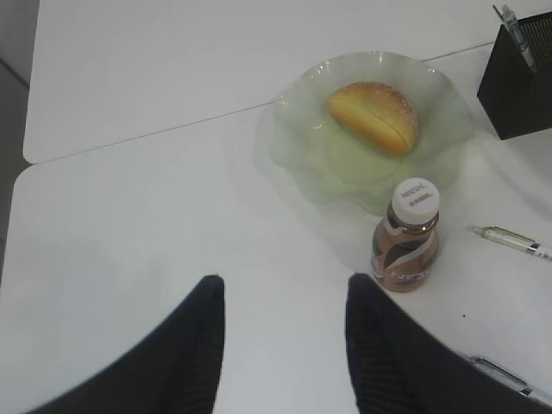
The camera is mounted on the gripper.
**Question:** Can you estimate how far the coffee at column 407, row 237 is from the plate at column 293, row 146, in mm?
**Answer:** Around 213 millimeters

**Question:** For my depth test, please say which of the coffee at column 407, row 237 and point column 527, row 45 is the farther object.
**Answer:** Point column 527, row 45

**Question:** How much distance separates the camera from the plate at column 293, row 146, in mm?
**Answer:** Around 504 millimeters

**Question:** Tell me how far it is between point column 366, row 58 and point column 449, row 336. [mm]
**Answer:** Around 333 millimeters

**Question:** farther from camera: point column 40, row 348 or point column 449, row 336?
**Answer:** Point column 40, row 348

